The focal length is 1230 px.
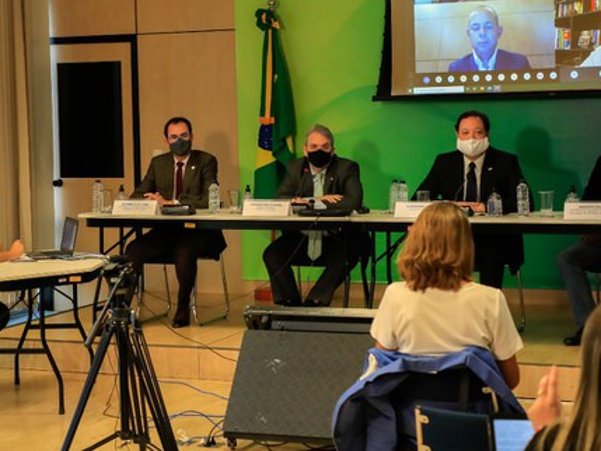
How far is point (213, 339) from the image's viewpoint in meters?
7.53

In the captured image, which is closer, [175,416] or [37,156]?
[175,416]

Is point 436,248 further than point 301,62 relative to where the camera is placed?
No

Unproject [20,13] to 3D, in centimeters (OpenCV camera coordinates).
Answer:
(-218, -165, 947)

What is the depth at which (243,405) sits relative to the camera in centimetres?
583

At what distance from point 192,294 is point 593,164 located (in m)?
2.90

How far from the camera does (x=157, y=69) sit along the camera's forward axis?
973cm

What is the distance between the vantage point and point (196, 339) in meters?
7.52

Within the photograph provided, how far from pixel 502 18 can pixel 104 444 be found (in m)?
4.44

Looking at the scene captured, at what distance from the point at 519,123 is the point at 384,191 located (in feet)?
3.68

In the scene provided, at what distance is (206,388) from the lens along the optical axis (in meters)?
7.04

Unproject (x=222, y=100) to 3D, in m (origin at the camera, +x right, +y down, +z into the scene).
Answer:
(-0.62, -0.99, 9.62)

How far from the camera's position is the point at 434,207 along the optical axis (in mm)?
4211

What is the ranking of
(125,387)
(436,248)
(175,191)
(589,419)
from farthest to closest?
1. (175,191)
2. (125,387)
3. (436,248)
4. (589,419)

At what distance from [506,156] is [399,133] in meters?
1.60

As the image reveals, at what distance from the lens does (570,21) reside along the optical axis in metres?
8.41

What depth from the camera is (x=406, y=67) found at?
8928 mm

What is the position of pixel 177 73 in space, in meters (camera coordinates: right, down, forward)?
(-0.98, -1.21, 9.69)

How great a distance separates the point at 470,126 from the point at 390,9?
170 centimetres

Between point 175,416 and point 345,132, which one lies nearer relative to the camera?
point 175,416

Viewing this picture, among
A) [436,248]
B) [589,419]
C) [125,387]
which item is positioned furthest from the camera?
[125,387]

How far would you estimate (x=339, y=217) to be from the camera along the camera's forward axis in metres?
7.24

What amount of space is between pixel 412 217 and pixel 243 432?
1.88m
